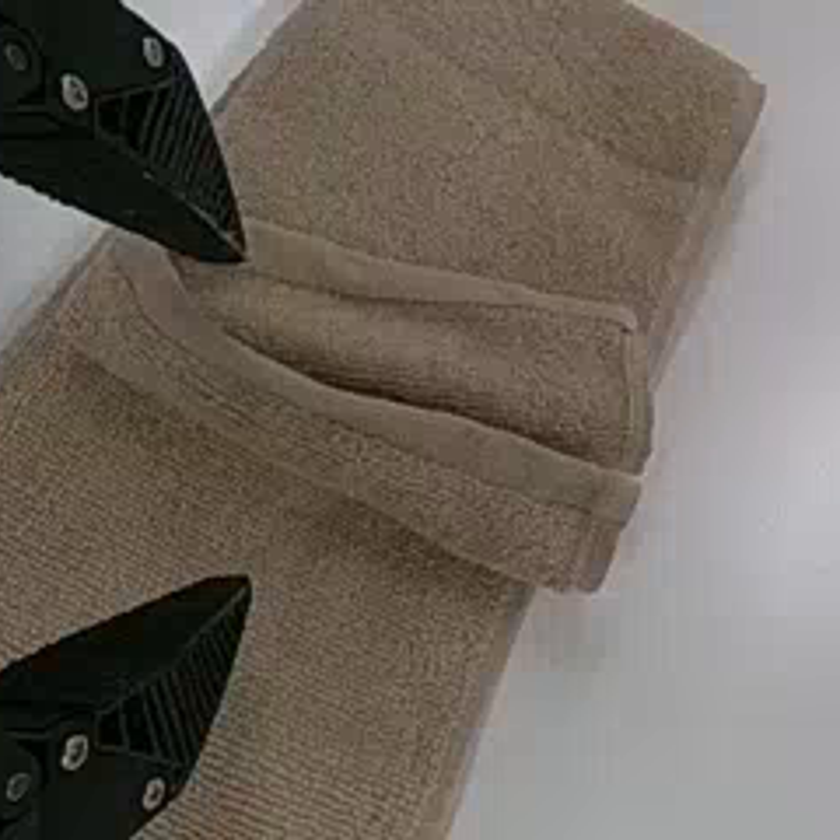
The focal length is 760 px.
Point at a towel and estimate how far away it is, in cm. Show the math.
Location: (337, 421)
Edges: (107, 241), (612, 556)
Size in the image = √((612 - 107)² + (556 - 241)²) = 595 px
Actual size ≈ 16.6 cm
Distance = focal length · actual size / size in the image = 760 · 16.6 / 595 = 21.2 cm
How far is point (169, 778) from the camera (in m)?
0.139
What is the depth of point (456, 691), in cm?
21.7
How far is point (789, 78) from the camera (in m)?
0.366
